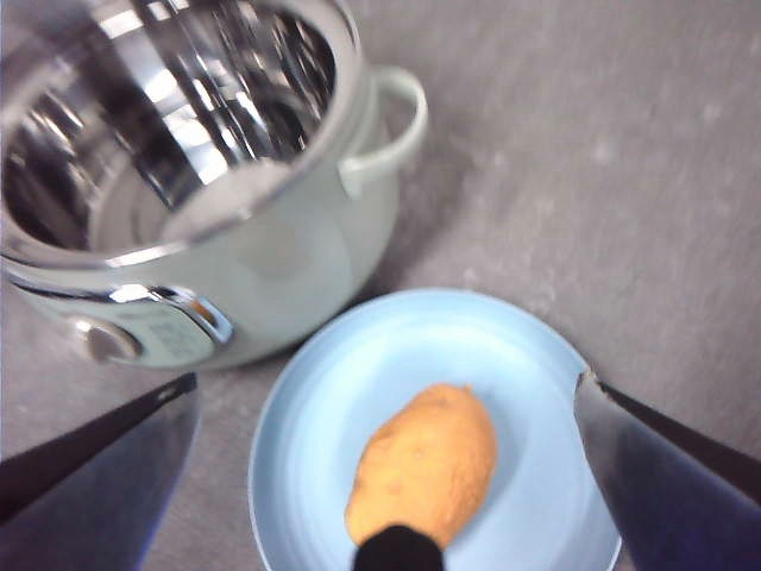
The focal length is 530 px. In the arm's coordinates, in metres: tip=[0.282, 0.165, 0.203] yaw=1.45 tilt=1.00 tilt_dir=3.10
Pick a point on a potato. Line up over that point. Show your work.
Potato: pixel (427, 465)
Where the gripper would land: (423, 515)
Error right in the image: about 0.003 m
Error up in the image: about 0.020 m
Image right, in the arm's axes = (cos(yaw), sin(yaw)) = (cos(1.45), sin(1.45)) = (0.121, 0.993)
Image up, in the arm's axes = (-sin(yaw), cos(yaw)) = (-0.993, 0.121)
Move = error right * image right + error up * image up = 0.003 * (0.121, 0.993) + 0.020 * (-0.993, 0.121) = (-0.019, 0.005) m
New position = tip + move = (0.282, 0.165) + (-0.019, 0.005) = (0.263, 0.170) m
Distance to move = sqrt((-0.019)^2 + 0.005^2) = 0.01965 m
Already lined up (within 0.02 m)? 0.01965 < 0.02, so yes
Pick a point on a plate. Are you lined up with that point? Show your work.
Plate: pixel (346, 394)
Where the gripper would land: (423, 515)
Error right in the image: about -0.048 m
Error up in the image: about 0.082 m
Image right, in the arm's axes = (cos(yaw), sin(yaw)) = (cos(1.45), sin(1.45)) = (0.121, 0.993)
Image up, in the arm's axes = (-sin(yaw), cos(yaw)) = (-0.993, 0.121)
Move = error right * image right + error up * image up = -0.048 * (0.121, 0.993) + 0.082 * (-0.993, 0.121) = (-0.087, -0.038) m
New position = tip + move = (0.282, 0.165) + (-0.087, -0.038) = (0.195, 0.127) m
Distance to move = sqrt((-0.087)^2 + (-0.038)^2) = 0.095 m
Lined up (within 0.02 m)? 0.095 >= 0.02, so no
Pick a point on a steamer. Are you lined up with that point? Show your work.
Steamer: pixel (180, 143)
Where the gripper would land: (423, 515)
Error right in the image: about -0.170 m
Error up in the image: about 0.257 m
Image right, in the arm's axes = (cos(yaw), sin(yaw)) = (cos(1.45), sin(1.45)) = (0.121, 0.993)
Image up, in the arm's axes = (-sin(yaw), cos(yaw)) = (-0.993, 0.121)
Move = error right * image right + error up * image up = -0.170 * (0.121, 0.993) + 0.257 * (-0.993, 0.121) = (-0.276, -0.138) m
New position = tip + move = (0.282, 0.165) + (-0.276, -0.138) = (0.006, 0.027) m
Distance to move = sqrt((-0.276)^2 + (-0.138)^2) = 0.309 m
Lined up (within 0.02 m)? 0.309 >= 0.02, so no
